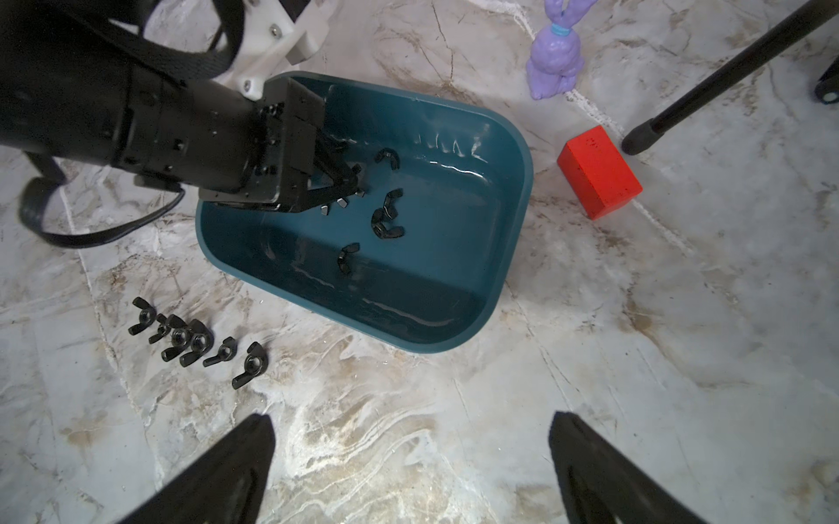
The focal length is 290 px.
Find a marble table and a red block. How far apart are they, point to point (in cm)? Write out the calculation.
Marble table: pixel (590, 363), depth ≈ 22.0 cm
Red block: pixel (599, 173), depth ≈ 21.9 cm
Offset in the image plane ≈ 13.3 cm
Depth offset = 22.0 - 21.9 = 0.1 cm
Distance = sqrt(offset in the image plane^2 + depth offset^2) = sqrt(13.3^2 + 0.1^2) = 13.3 cm
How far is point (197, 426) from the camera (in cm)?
27.0
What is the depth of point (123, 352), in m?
0.30
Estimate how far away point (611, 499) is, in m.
0.07
